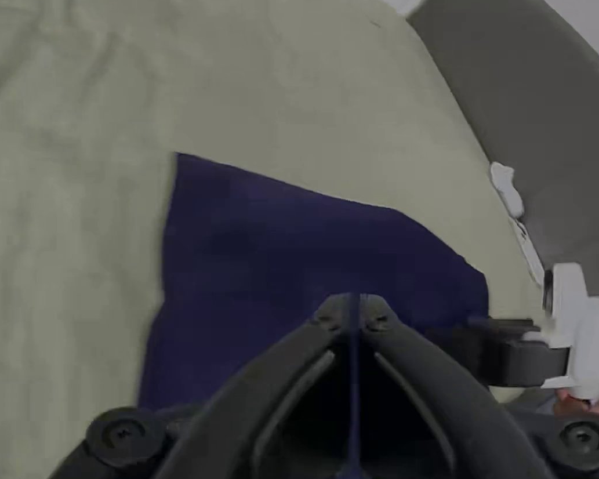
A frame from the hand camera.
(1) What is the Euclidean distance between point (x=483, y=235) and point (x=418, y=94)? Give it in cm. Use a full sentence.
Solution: Point (x=483, y=235) and point (x=418, y=94) sit about 33.2 centimetres from each other.
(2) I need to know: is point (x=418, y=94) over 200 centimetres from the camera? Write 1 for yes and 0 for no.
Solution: 0
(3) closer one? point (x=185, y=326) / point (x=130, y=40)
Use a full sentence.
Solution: Between point (x=185, y=326) and point (x=130, y=40), the one more in the foreground is point (x=185, y=326).
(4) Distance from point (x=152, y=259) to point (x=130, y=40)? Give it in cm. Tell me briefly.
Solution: Straight-line distance, point (x=130, y=40) to point (x=152, y=259): 22.3 centimetres.
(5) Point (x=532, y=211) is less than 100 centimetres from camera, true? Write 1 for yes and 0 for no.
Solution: 1
